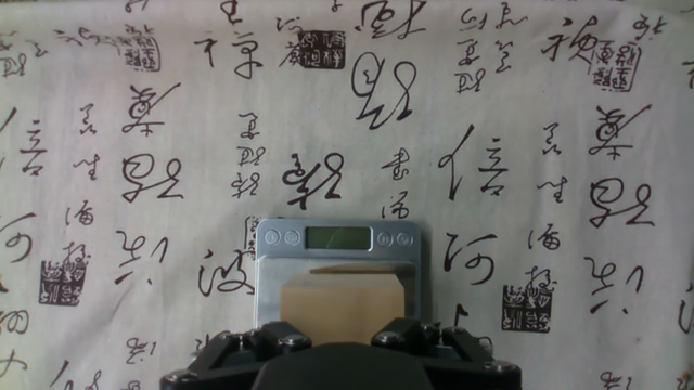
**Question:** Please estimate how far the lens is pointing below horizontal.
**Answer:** 87°

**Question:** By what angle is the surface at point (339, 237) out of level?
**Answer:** 5°

